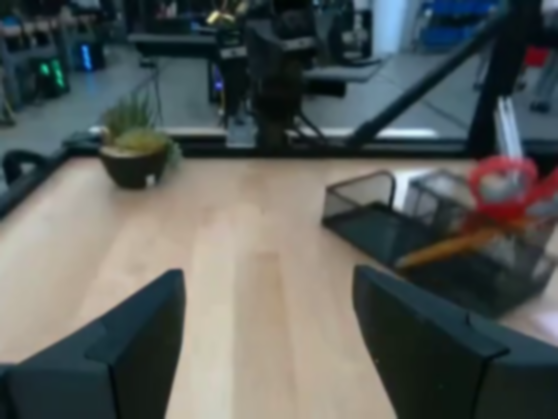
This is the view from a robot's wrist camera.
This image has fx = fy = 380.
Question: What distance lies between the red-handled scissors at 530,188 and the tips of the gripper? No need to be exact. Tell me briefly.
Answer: The distance separating the red-handled scissors at 530,188 from the fingertips is 28 cm.

